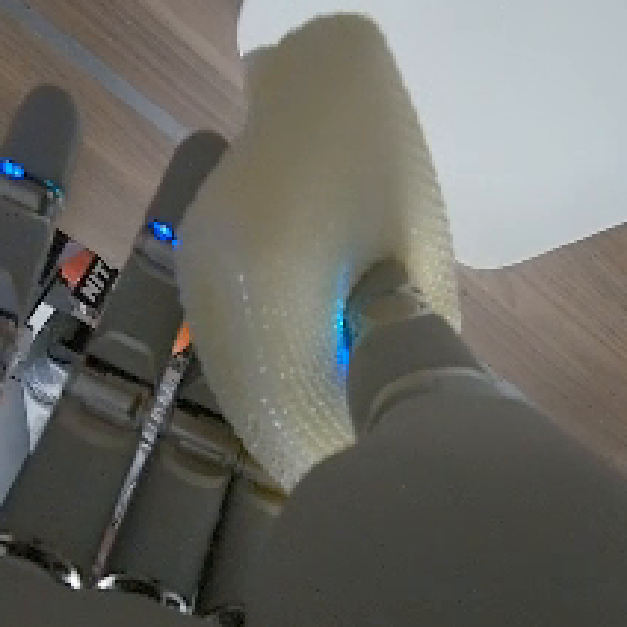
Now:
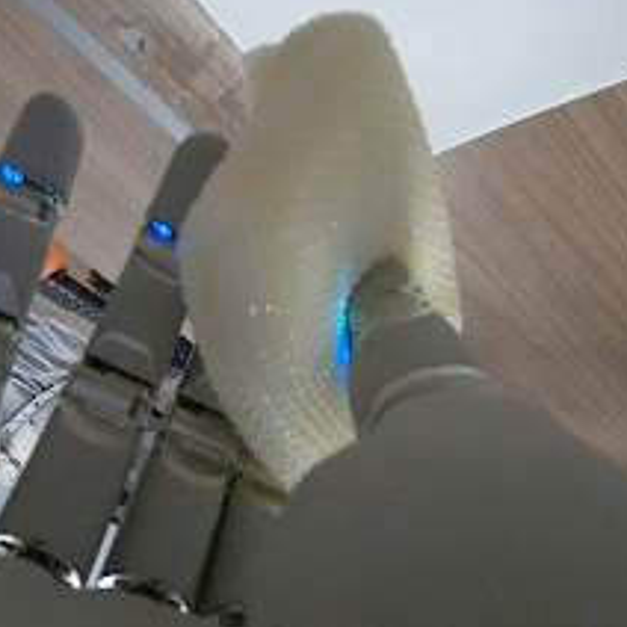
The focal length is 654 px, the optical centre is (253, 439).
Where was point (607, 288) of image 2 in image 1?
out of view
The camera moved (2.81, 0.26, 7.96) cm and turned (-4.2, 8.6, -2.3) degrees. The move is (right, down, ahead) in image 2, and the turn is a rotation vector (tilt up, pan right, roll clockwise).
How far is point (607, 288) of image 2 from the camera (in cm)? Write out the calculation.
Match in image 1: out of view, so can't triangulate
Estimated depth ~ 35.8 cm
